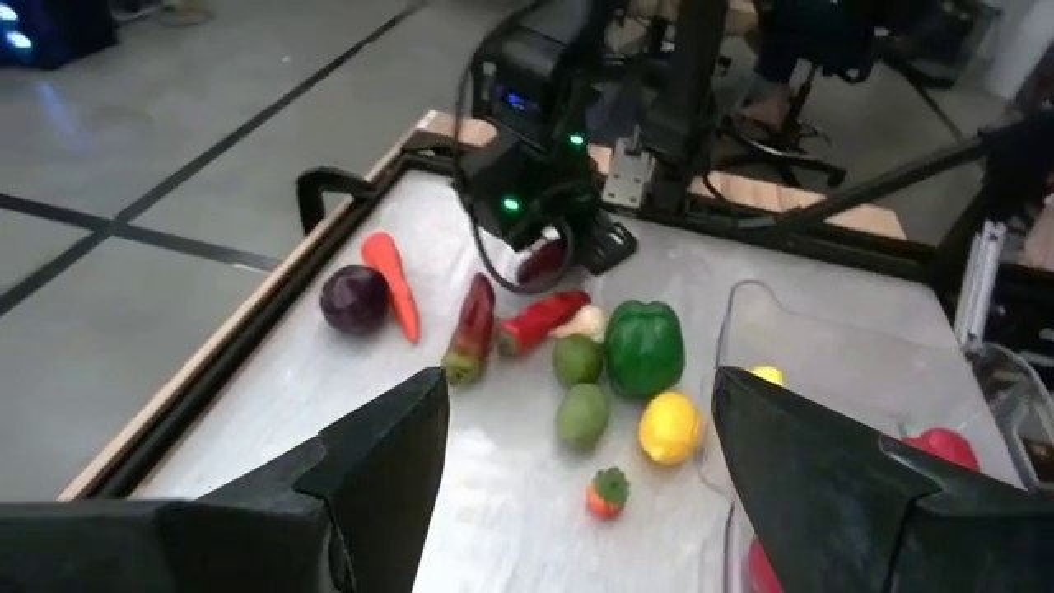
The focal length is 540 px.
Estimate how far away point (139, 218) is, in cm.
193.5
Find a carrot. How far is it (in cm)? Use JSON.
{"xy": [382, 257], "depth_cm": 57.4}
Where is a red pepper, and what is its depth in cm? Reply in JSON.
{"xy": [524, 330], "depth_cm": 51.7}
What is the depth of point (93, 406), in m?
1.374
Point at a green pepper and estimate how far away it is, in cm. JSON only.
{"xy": [643, 338], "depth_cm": 46.7}
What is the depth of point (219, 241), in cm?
189.1
